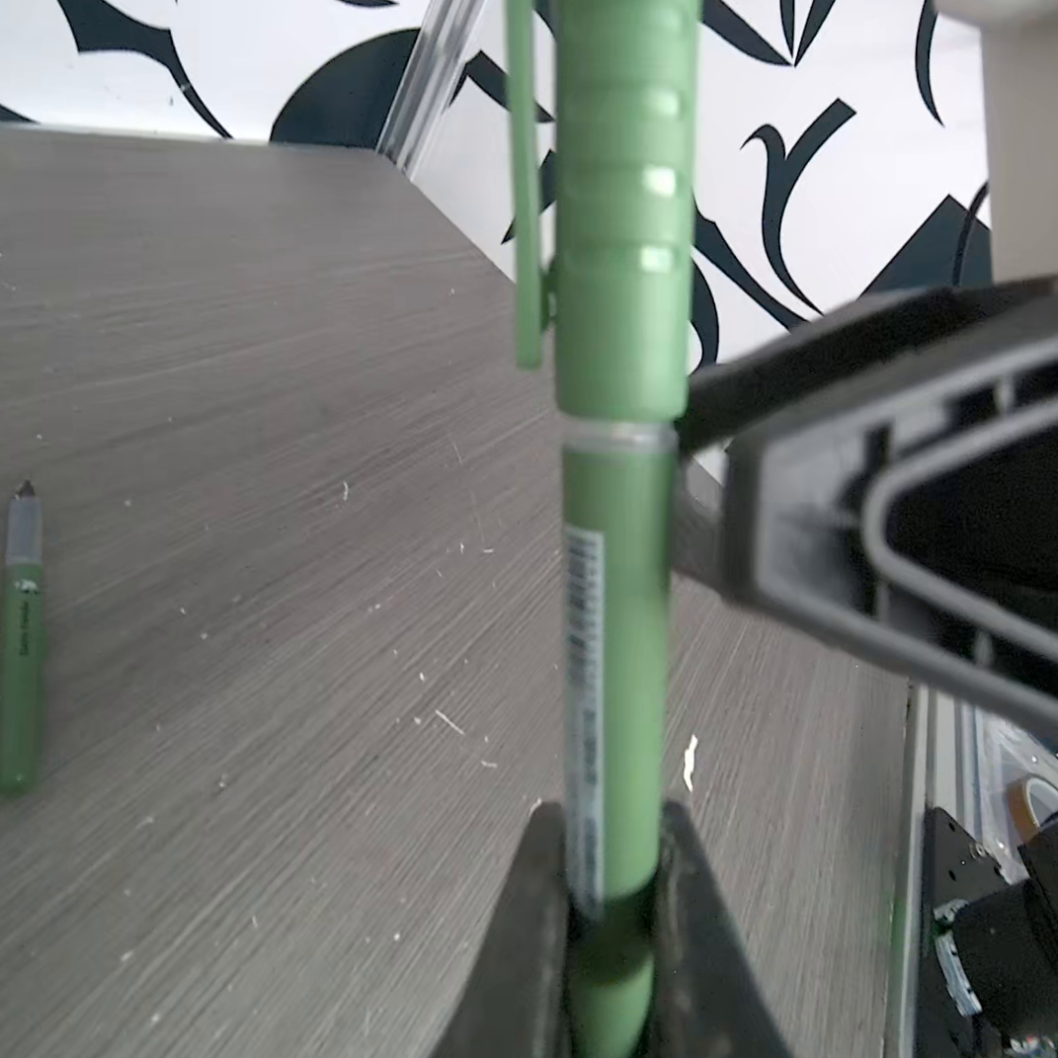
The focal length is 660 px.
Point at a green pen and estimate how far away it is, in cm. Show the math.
Pixel: (22, 594)
Endpoints: (13, 796), (33, 489)
Span in pixels = sqrt((33 - 13)**2 + (796 - 489)**2) = 308 px
Real span ~ 11.9 cm
Distance = focal length * real span / span in pixels = 660 * 11.9 / 308 = 25.5 cm
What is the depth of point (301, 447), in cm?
38.3
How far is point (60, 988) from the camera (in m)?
0.197
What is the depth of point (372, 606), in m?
0.342
